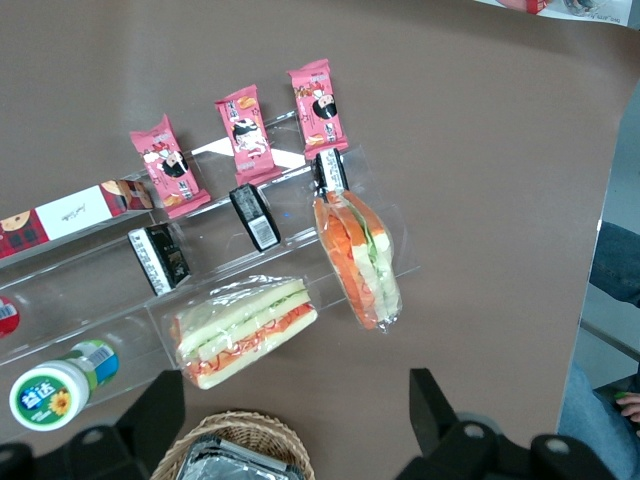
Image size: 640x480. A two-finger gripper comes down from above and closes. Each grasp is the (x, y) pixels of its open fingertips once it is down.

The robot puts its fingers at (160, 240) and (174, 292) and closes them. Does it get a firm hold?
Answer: No

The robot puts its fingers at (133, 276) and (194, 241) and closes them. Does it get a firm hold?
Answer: Yes

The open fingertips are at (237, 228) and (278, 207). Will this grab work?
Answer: Yes

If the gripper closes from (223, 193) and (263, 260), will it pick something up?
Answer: No

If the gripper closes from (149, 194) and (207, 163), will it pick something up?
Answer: Yes

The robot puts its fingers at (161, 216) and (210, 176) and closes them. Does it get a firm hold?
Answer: No

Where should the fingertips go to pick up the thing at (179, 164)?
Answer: [[151, 183], [198, 158]]

